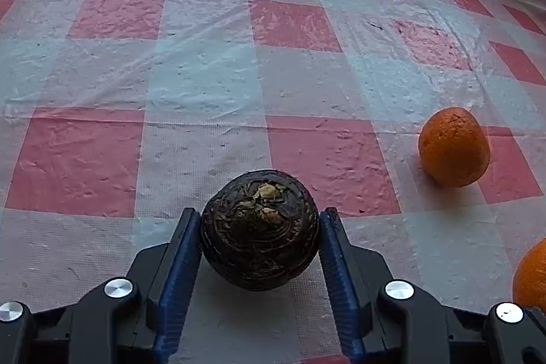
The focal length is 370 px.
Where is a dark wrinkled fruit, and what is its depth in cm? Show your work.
Position in the image: (258, 227)
Edges: (213, 268), (308, 192)
Size in pixels = √((308 − 213)² + (268 − 192)²) = 122 px
Physical size ≈ 3.9 cm
Depth = focal length × physical size / size in pixels = 370 × 3.9 / 122 = 11.8 cm
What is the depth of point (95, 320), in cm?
6.5
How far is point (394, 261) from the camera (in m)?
0.140
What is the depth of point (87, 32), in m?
0.200
